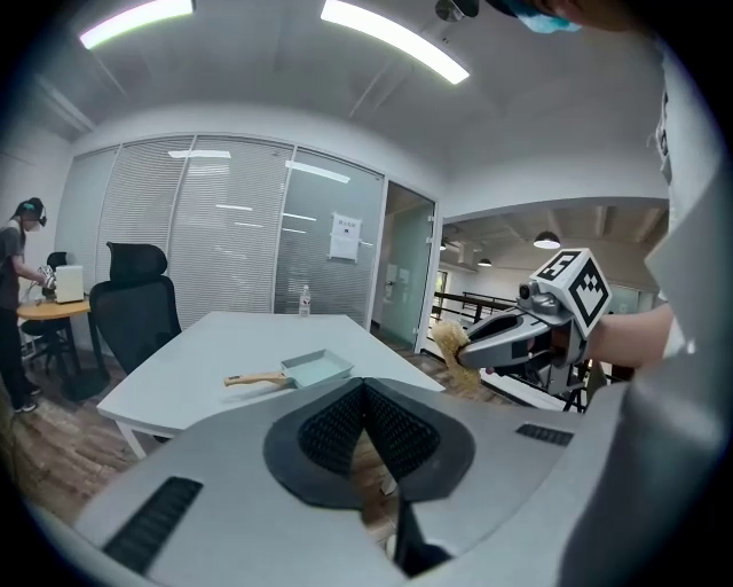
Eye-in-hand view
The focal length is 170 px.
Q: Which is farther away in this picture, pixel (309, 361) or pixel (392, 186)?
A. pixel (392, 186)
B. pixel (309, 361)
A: A
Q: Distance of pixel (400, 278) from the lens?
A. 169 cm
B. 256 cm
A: B
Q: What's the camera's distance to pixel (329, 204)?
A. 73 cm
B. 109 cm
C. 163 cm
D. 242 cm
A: C
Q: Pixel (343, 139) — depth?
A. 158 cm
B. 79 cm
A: A
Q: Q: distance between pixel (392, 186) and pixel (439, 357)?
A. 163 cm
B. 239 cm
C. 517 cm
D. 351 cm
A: B
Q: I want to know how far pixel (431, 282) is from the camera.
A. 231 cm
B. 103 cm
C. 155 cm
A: A
